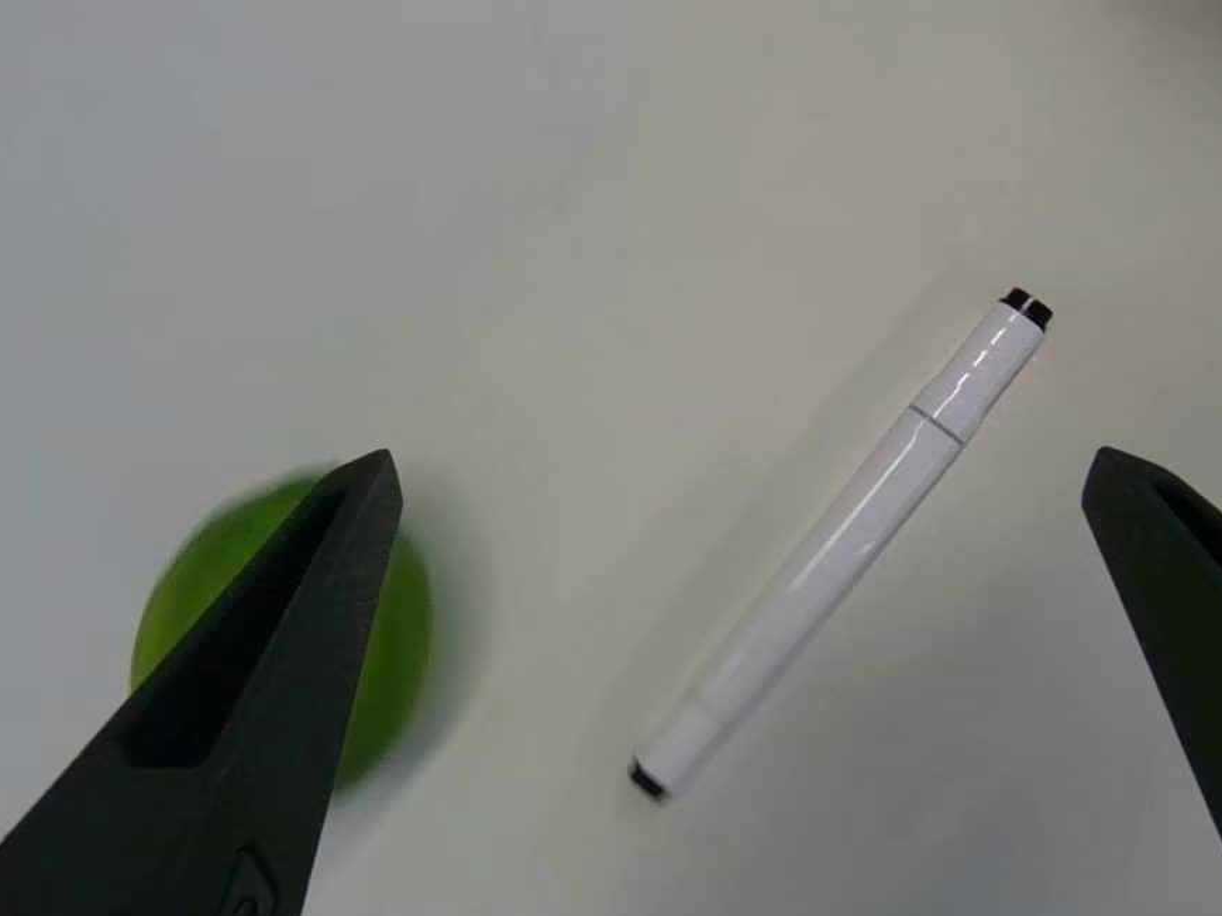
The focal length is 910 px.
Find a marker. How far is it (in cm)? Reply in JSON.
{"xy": [926, 438], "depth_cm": 22.7}
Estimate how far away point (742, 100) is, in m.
0.24
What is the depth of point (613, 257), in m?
0.24
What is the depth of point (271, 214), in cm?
26.4
